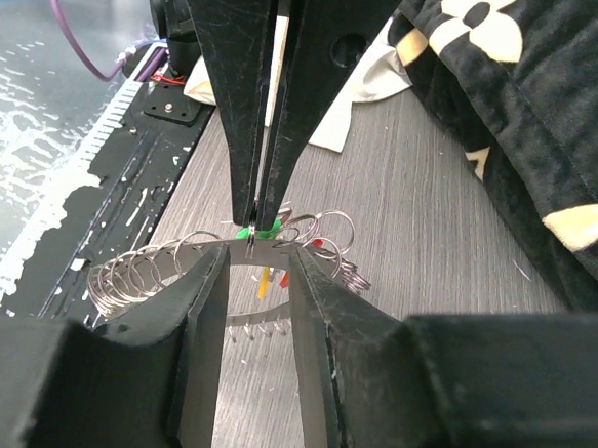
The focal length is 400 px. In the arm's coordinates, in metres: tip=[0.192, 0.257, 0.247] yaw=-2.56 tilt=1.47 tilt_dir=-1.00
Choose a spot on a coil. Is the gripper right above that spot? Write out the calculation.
Coil: at (145, 274)
Spot straight below the gripper: (243, 380)
Gap right in the image ~ -0.049 m
Gap up in the image ~ 0.009 m
Image right, in the arm's axes = (cos(yaw), sin(yaw)) = (cos(-2.56), sin(-2.56)) = (-0.836, -0.549)
Image up, in the arm's axes = (-sin(yaw), cos(yaw)) = (0.549, -0.836)
Move = gap right * image right + gap up * image up = -0.049 * (-0.836, -0.549) + 0.009 * (0.549, -0.836) = (0.046, 0.019) m
Goal = tip + move = (0.192, 0.257) + (0.046, 0.019) = (0.238, 0.276) m
Distance to move = sqrt(0.046**2 + 0.019**2) = 0.050 m
Lined up (within 0.02 m)? 0.050 >= 0.02, so no
